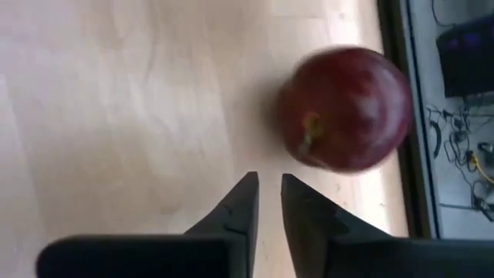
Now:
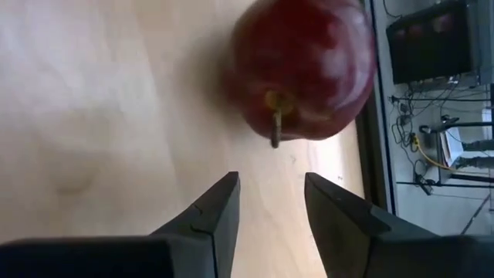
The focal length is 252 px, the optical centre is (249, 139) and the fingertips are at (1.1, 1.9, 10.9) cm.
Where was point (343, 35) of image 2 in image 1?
[376, 87]
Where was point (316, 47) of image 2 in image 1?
[354, 95]
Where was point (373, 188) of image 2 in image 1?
[416, 212]
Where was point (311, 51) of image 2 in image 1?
[349, 97]
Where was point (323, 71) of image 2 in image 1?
[359, 113]
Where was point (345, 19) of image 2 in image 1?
[377, 75]
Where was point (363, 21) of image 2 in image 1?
[392, 75]
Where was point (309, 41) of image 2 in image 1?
[347, 90]
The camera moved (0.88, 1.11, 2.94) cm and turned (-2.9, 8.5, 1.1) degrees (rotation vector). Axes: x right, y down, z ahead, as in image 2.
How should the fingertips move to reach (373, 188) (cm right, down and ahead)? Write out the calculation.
Match in image 1: (416, 212)
Lens distortion: small
Corrected for the turn = (416, 212) rotated by (2.9, -8.5, -1.1) degrees = (366, 191)
Parallax in x = 366 − 373 = -7 px, too small to triangulate
Depth ≈ 21.6 cm
Right of the camera = (x − centre x) × depth / focal length = (373 − 249) × 21.6 / 252 = 10.6 cm
Down from the camera = (y − centre y) × depth / focal length = (188 − 139) × 21.6 / 252 = 4.2 cm
Offset = (right, down, depth) − fingertips = (10.6, 4.2, 21.6) − (1.1, 1.9, 10.9) = (9.5, 2.3, 10.7) cm
Is that point where the fingertips would close? no
